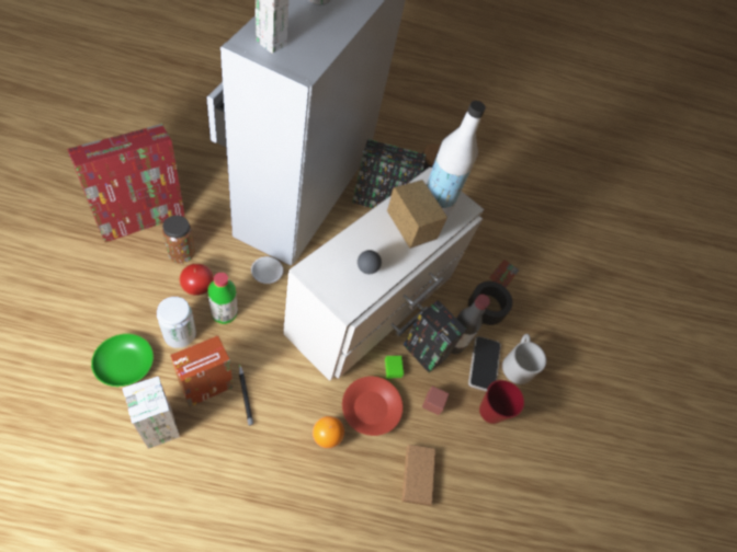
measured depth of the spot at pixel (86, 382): 129 cm
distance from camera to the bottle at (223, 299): 131 cm
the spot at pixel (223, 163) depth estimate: 166 cm
